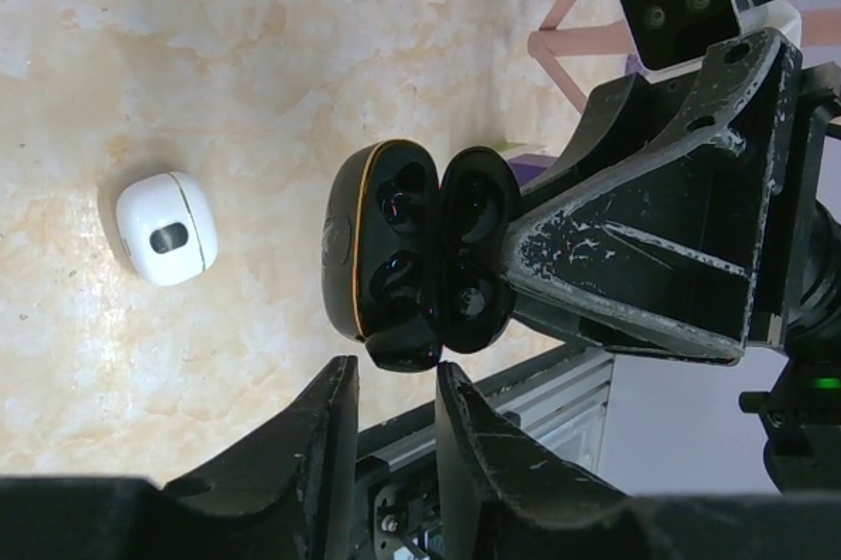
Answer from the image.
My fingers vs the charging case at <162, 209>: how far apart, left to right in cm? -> 10.8 cm to the left
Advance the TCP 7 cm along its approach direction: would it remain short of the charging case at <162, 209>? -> yes
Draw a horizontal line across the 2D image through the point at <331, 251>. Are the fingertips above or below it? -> below
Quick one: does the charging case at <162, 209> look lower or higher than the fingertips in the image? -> higher
